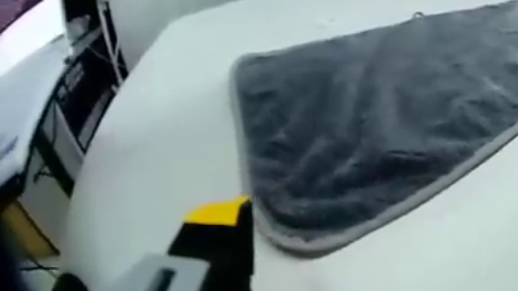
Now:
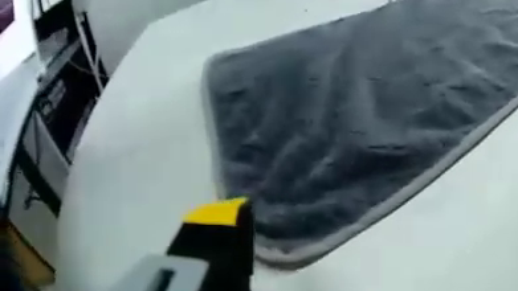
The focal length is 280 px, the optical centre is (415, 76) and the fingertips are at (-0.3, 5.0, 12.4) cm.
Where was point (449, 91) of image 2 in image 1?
[468, 105]
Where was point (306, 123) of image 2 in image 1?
[333, 126]
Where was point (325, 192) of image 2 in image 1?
[348, 189]
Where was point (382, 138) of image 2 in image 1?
[403, 144]
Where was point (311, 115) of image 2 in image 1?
[338, 119]
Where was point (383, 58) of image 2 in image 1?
[407, 71]
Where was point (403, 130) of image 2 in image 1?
[423, 138]
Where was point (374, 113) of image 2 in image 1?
[396, 121]
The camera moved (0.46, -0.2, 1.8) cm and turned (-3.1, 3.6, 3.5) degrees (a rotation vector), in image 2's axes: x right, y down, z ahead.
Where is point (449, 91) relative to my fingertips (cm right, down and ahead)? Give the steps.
In image 1: (468, 105)
Lens distortion: small
Without the rotation = (468, 105) rotated by (3.1, -3.6, -3.5) degrees = (451, 87)
Disparity in y = 87 - 91 = -4 px, too small to triangulate
Depth: about 26.1 cm
Right of the camera = (x - centre x) * depth / focal length = (449 - 415) * 26.1 / 280 = 3.2 cm
Down from the camera = (y - centre y) * depth / focal length = (91 - 76) * 26.1 / 280 = 1.4 cm
Offset = (right, down, depth) - fingertips = (3.2, 1.4, 26.1) - (-0.3, 5.0, 12.4) = (3.5, -3.6, 13.7) cm
Would closing now pinch that exact spot? no
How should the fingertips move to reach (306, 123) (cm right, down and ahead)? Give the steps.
In image 1: (333, 126)
Lens distortion: too large to triangulate
Depth: about 22.1 cm
Right of the camera: about -9.2 cm
Down from the camera: about 4.0 cm
Offset = (right, down, depth) - fingertips = (-9.2, 4.0, 22.1) - (-0.3, 5.0, 12.4) = (-8.9, -1.0, 9.7) cm
Would closing now pinch that exact spot? no
